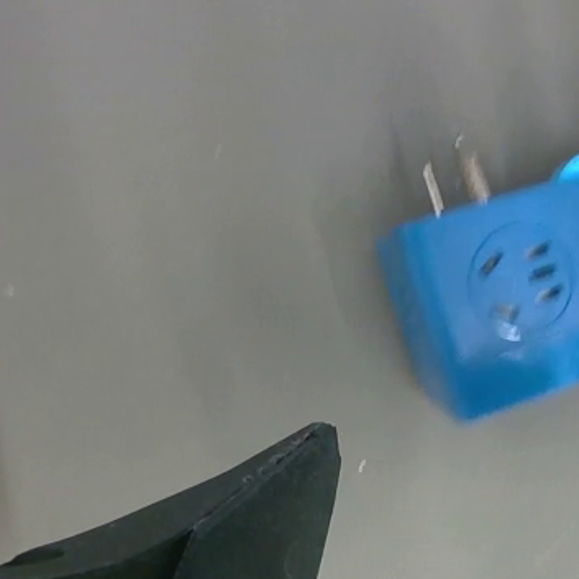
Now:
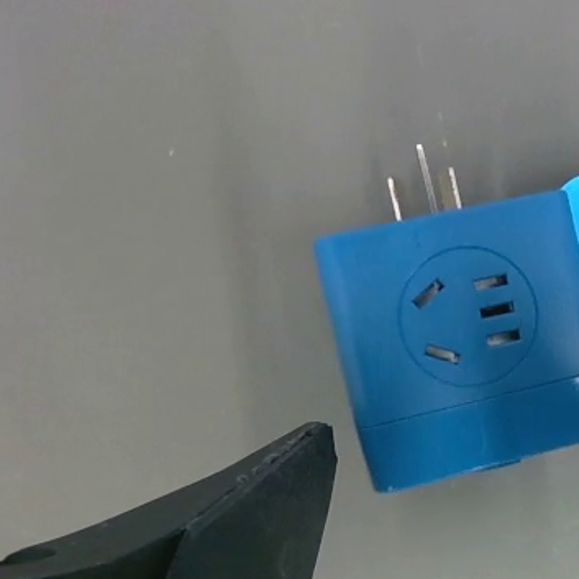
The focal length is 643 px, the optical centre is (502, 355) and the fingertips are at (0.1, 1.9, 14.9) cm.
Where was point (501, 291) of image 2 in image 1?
[544, 257]
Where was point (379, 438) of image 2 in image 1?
[461, 378]
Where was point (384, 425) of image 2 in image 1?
[463, 368]
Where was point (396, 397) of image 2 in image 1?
[469, 346]
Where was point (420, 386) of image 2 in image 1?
[487, 335]
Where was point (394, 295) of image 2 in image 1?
[464, 268]
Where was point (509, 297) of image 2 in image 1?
[551, 261]
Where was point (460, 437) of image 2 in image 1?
[520, 374]
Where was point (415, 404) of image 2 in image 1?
[486, 349]
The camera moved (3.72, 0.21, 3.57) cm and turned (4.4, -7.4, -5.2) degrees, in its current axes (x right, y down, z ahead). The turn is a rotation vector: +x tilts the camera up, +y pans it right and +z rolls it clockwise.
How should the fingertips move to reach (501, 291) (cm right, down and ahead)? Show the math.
In image 1: (544, 257)
Lens distortion: small
Corrected for the turn = (544, 257) rotated by (-4.4, 7.4, 5.2) degrees = (634, 314)
Shift in x = 634 - 501 = 133 px
Pixels from centre = 634 - 502 = 132 px
Depth = (focal length * move right - pixels from centre * move ahead) / shift = (643 * 3.72 - 132 * 3.57) / 133 = (2391.96 - 471.24) / 133 = 1920.72 / 133 = 14.4 cm
Right of the camera = (x - centre x) * depth / focal length = (501 - 502) * 14.4 / 643 = 0.0 cm
Down from the camera = (y - centre y) * depth / focal length = (291 - 355) * 14.4 / 643 = -1.4 cm
From the fingertips = (right, down, depth) - fingertips = (0.0, -1.4, 14.4) - (0.1, 1.9, 14.9) = (-0.1, -3.3, -0.5) cm
Between the fingers? no
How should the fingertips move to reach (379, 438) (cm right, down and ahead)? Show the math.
In image 1: (461, 378)
Lens distortion: small
Corrected for the turn = (461, 378) rotated by (-4.4, 7.4, 5.2) degrees = (540, 428)
Shift in x = 540 - 379 = 161 px
Pixels from centre = 540 - 502 = 38 px
Depth = (focal length * move right - pixels from centre * move ahead) / shift = (643 * 3.72 - 38 * 3.57) / 161 = (2391.96 - 135.66) / 161 = 2256.3 / 161 = 14.0 cm
Right of the camera = (x - centre x) * depth / focal length = (379 - 502) * 14.0 / 643 = -2.7 cm
Down from the camera = (y - centre y) * depth / focal length = (438 - 355) * 14.0 / 643 = 1.8 cm
From the fingertips = (right, down, depth) - fingertips = (-2.7, 1.8, 14.0) - (0.1, 1.9, 14.9) = (-2.8, -0.1, -0.9) cm
Between the fingers? maybe
